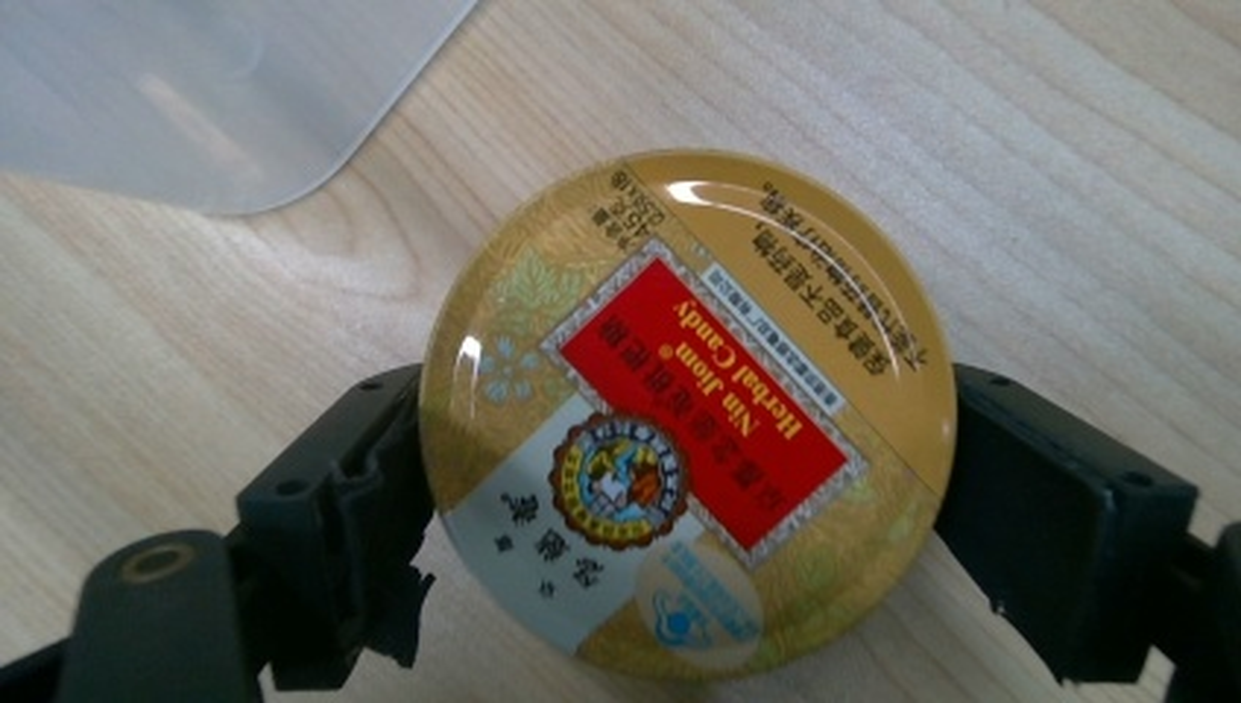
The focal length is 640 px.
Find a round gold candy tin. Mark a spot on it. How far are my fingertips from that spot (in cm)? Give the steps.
Where the fingertips would meet: pixel (669, 389), depth ≈ 11.2 cm
Round gold candy tin: pixel (692, 402), depth ≈ 8.3 cm
Forward = object depth − fingertip depth = 8.3 − 11.2 = -2.9 cm
Right of the fingertips ≈ 0.1 cm
Down from the fingertips ≈ 0.0 cm
Straight-line distance = √(forward² + right² + down²) = √((-2.9)² + 0.1² + 0.0²) = 2.9 cm
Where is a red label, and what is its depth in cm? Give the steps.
Position in the image: (665, 364)
Edge pixels: (608, 302), (797, 505)
Size in the image = √((797 − 608)² + (505 − 302)²) = 277 px
Real size ≈ 3.6 cm
Distance from the camera = focal length × real size ÷ size in the image = 640 × 3.6 ÷ 277 = 8.3 cm
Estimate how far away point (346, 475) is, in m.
0.068
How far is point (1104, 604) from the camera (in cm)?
6.3
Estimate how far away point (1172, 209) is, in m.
0.101
